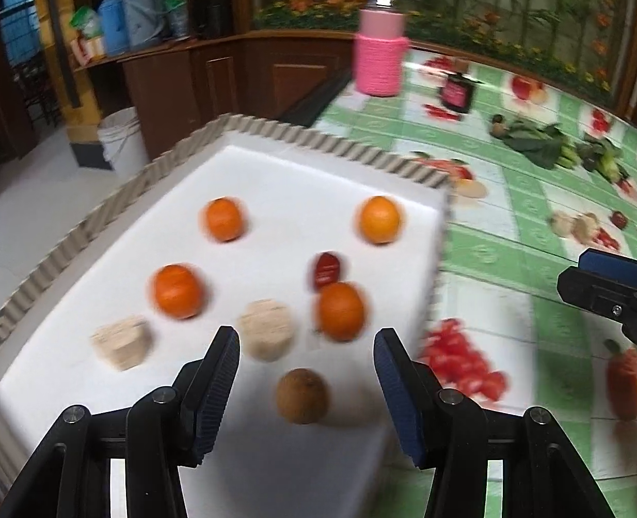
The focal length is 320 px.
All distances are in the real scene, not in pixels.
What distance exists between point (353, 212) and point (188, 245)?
0.423ft

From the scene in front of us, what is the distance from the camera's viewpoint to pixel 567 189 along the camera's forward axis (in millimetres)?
320

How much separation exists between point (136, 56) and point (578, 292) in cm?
165.2

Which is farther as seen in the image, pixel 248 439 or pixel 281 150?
pixel 281 150

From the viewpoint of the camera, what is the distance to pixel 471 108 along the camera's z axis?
0.453 metres

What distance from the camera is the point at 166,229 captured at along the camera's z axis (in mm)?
222

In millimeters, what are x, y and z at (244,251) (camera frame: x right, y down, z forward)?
(-51, -5, 215)

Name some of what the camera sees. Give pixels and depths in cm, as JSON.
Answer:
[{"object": "white bucket", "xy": [117, 139], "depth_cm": 141.7}, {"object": "brown round fruit", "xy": [302, 396], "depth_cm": 13.6}, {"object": "small dark jar", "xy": [457, 92], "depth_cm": 42.9}, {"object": "pink-sleeved bottle", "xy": [382, 56], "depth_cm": 41.2}, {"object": "red date", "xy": [324, 269], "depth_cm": 19.0}]

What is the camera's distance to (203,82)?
1.190 meters

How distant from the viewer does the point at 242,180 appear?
26.9 centimetres

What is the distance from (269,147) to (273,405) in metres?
0.231

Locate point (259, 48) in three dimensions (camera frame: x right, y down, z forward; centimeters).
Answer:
(-24.8, -91.5, 115.3)

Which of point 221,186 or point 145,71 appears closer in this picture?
point 221,186

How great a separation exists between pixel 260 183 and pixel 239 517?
24.5cm

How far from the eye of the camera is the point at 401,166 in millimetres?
253

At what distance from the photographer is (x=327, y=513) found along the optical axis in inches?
4.40

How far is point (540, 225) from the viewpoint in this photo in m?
0.269

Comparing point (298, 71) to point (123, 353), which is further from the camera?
point (298, 71)
